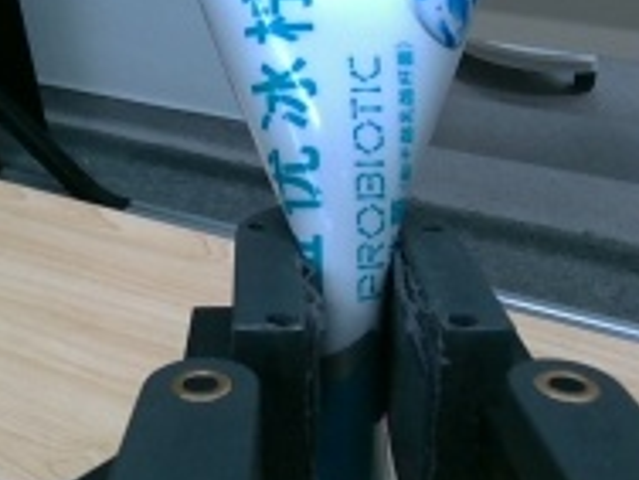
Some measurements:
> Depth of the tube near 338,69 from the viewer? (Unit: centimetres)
About 8.5 centimetres.
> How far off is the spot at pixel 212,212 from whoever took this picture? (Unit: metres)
About 1.536 metres.
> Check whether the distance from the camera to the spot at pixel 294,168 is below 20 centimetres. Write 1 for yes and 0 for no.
1
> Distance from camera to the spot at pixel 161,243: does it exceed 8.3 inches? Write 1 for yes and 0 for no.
1
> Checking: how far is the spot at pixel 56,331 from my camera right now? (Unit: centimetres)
About 42.5 centimetres.
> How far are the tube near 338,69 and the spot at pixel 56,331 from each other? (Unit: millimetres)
About 382 millimetres.
